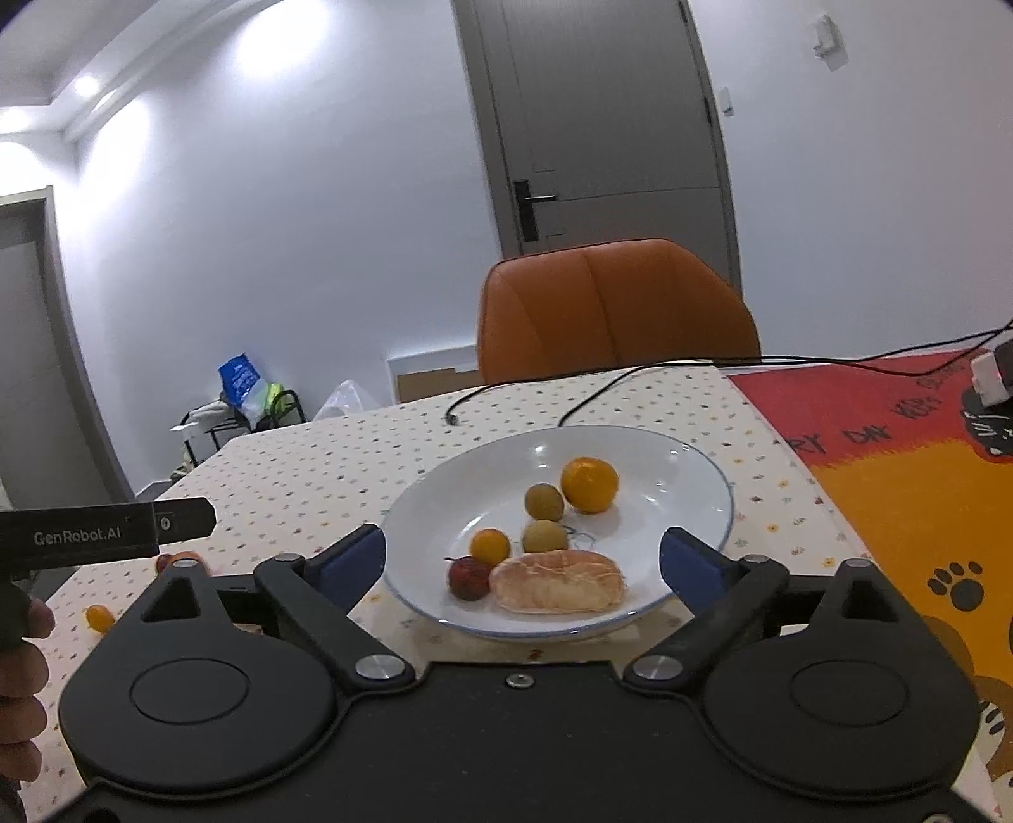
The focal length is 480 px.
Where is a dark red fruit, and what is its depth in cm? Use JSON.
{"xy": [467, 578], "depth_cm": 24.4}
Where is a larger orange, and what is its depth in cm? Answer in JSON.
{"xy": [589, 485], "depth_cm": 29.0}
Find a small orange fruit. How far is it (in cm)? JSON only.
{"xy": [489, 546], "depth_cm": 26.4}
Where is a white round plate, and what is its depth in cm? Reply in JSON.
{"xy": [691, 482], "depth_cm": 28.0}
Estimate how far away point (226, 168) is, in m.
1.560
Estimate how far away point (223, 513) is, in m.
0.406
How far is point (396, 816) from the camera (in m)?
0.032
